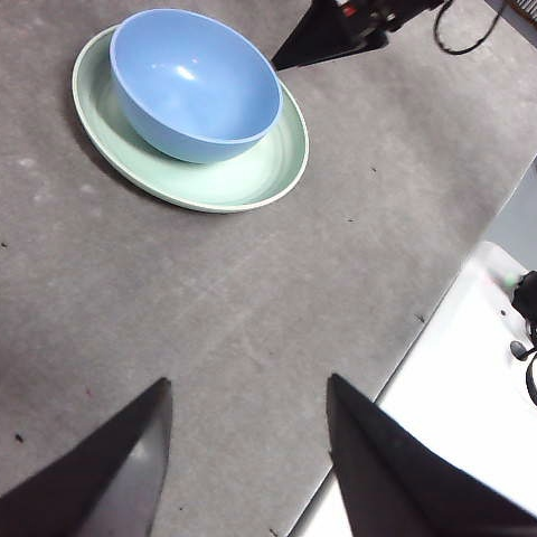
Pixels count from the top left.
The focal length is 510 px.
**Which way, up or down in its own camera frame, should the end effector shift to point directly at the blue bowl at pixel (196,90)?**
Up in the wrist-cam view.

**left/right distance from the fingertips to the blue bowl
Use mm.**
49 millimetres to the left, roughly.

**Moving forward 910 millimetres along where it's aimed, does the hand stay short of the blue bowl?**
nope

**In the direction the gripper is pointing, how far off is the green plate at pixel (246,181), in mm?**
It's 325 millimetres.

